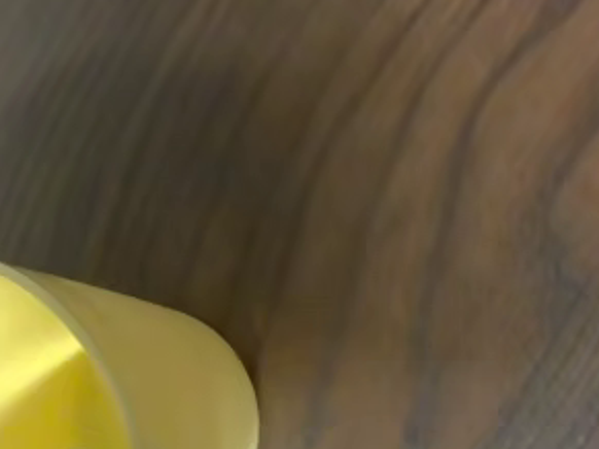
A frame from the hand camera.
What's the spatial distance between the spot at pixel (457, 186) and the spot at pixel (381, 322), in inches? 1.5 in
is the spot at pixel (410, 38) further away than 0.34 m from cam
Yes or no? no
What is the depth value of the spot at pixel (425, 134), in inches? 6.6 in.
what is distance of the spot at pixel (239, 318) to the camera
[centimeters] Somewhere near 17.3 cm.
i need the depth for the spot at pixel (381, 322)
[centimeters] I'd estimate 16.4 cm.
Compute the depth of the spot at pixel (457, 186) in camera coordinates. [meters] Estimated at 0.164 m.
